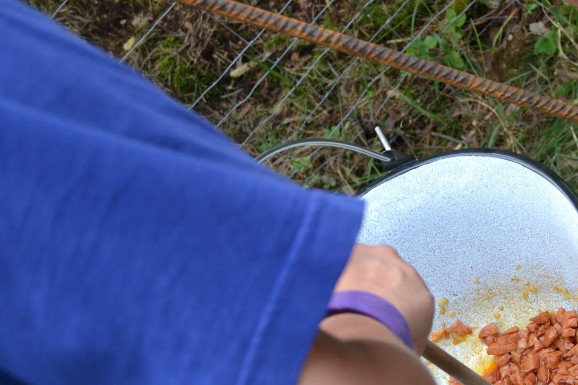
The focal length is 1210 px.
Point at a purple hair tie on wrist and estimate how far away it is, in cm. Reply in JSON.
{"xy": [371, 312], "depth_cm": 73.0}
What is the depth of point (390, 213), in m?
1.254
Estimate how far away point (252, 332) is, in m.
0.663
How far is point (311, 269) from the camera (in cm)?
66.9
